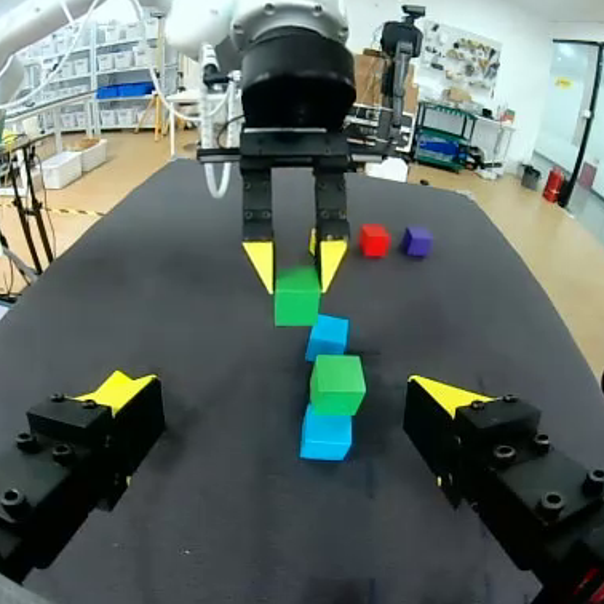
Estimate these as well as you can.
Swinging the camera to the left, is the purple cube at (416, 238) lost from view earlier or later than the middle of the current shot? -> earlier
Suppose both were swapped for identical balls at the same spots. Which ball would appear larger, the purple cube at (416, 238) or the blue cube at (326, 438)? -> the blue cube
